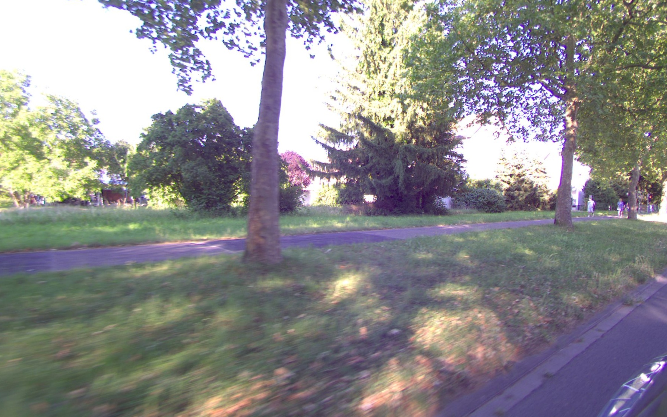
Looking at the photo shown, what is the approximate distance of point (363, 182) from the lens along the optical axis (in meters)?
27.3

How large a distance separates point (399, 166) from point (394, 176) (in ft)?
7.74

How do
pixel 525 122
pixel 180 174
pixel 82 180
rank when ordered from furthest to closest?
pixel 82 180 → pixel 180 174 → pixel 525 122

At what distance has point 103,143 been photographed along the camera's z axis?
40870mm

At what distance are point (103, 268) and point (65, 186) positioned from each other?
114 feet

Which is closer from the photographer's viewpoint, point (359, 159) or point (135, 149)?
point (135, 149)

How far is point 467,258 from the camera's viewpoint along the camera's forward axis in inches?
293

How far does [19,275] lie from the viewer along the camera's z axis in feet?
17.1

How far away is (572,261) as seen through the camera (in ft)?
23.2

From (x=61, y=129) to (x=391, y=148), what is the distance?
1226 inches

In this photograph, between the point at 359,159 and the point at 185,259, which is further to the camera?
the point at 359,159

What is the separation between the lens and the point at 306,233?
12.0 metres

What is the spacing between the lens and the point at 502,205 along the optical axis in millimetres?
42085

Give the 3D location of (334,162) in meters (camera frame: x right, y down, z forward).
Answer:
(0.05, -3.40, 28.44)

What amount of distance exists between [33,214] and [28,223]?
1.30 m

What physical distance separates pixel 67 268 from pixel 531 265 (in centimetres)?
799

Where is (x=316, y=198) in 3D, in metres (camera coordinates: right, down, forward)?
(-1.76, -1.09, 39.81)

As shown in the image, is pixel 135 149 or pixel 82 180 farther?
pixel 82 180

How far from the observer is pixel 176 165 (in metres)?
20.9

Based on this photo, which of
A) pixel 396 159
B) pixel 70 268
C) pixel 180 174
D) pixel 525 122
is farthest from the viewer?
pixel 396 159

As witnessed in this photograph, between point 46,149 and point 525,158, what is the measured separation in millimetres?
56251

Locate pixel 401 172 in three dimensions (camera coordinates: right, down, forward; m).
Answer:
(4.81, -2.45, 25.87)

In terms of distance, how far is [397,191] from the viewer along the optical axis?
1248 inches
